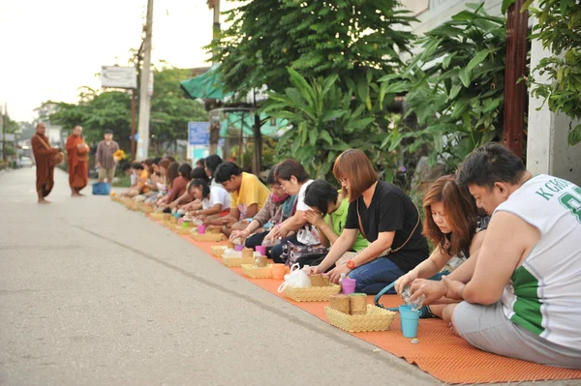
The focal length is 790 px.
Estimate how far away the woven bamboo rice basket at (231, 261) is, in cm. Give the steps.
Edge pixels: (222, 260), (241, 261)
Physical size ≈ 22.7 cm
Size in pixels = √((241 - 222)² + (261 - 260)²) = 19 px
Depth = focal length × physical size / size in pixels = 790 × 22.7 / 19 = 943.8 cm
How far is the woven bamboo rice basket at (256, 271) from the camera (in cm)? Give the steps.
Edge pixels: (242, 270), (272, 270)
Physical size ≈ 31.5 cm
Size in pixels = 272 - 242 = 30 px
Depth = focal length × physical size / size in pixels = 790 × 31.5 / 30 = 829.5 cm
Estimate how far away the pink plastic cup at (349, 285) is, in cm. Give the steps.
Edge pixels: (348, 277), (348, 294)
Physical size ≈ 14.5 cm
Size in pixels = 294 - 277 = 17 px
Depth = focal length × physical size / size in pixels = 790 × 14.5 / 17 = 673.8 cm
